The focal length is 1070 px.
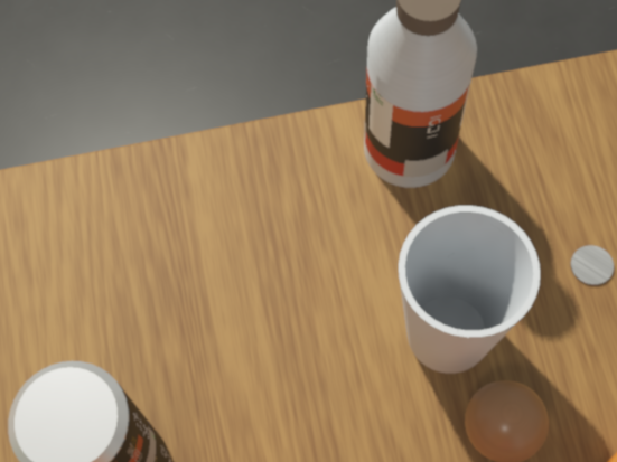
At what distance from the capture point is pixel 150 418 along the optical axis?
0.593 m

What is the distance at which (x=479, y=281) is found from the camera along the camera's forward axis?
579 millimetres

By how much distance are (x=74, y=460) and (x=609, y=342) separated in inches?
12.15

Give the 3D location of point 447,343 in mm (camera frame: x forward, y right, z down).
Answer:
(521, 67, 55)

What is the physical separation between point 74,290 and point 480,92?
27.5cm

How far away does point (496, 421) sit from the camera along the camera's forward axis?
0.546 metres

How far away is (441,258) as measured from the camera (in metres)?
0.564

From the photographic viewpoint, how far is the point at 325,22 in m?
1.577

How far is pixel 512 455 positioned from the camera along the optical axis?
1.804ft

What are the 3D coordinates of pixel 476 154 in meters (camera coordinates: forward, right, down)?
(0.647, 0.101, -0.046)

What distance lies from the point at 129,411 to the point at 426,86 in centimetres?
21.5

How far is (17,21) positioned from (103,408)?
4.106ft

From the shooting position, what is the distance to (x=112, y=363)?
0.605 m

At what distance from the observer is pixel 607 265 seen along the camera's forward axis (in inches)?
24.28

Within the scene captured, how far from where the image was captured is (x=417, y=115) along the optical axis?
0.557 meters

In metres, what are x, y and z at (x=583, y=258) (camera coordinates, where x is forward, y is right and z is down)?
(0.619, 0.158, 0.016)

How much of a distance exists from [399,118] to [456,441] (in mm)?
178
